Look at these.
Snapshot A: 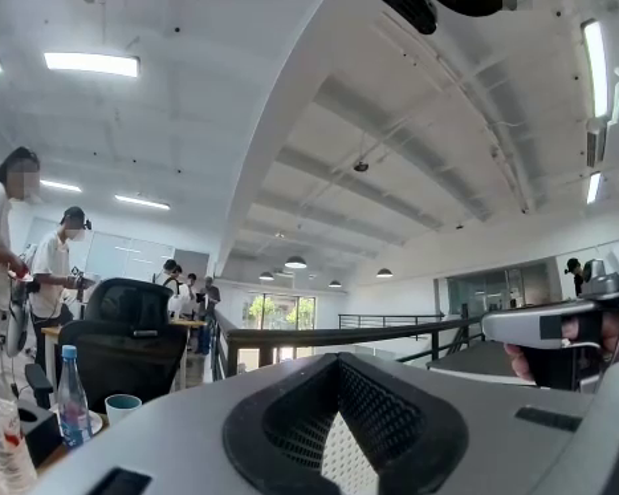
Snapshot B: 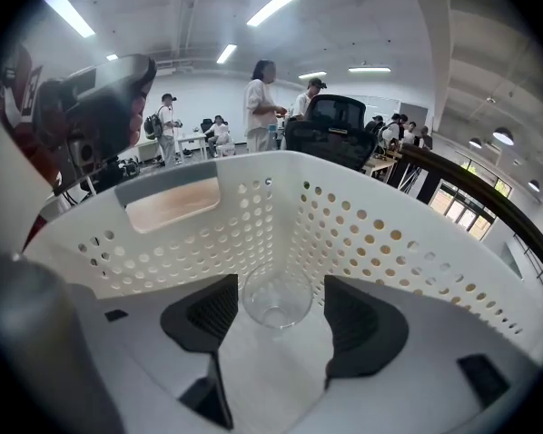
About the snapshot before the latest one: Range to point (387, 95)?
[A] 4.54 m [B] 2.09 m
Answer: B
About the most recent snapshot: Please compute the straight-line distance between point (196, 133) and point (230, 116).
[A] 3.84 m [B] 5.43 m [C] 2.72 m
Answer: C
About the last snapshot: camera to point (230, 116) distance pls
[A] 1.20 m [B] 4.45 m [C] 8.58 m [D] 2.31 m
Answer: B
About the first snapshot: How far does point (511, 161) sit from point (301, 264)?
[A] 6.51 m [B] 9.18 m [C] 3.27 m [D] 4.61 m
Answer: D
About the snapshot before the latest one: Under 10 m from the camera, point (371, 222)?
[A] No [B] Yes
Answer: B
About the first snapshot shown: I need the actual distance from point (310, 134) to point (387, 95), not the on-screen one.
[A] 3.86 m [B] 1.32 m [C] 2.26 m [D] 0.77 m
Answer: B
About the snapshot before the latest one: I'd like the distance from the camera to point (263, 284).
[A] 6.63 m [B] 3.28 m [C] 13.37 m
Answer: A
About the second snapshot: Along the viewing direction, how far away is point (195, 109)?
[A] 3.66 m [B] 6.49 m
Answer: A
